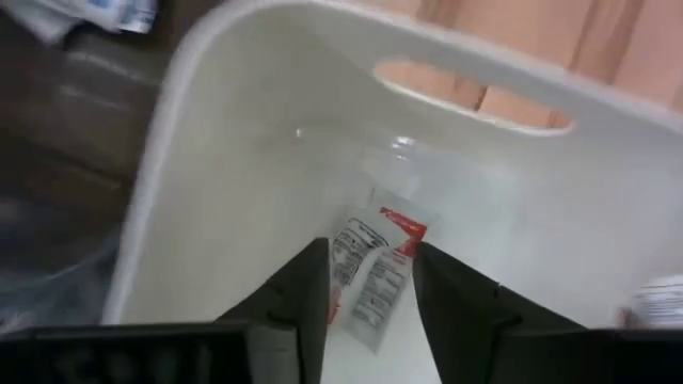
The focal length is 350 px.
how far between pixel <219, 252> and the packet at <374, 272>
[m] 0.063
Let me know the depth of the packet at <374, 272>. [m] 0.142
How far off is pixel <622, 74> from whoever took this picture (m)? 0.159
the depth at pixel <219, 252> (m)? 0.137
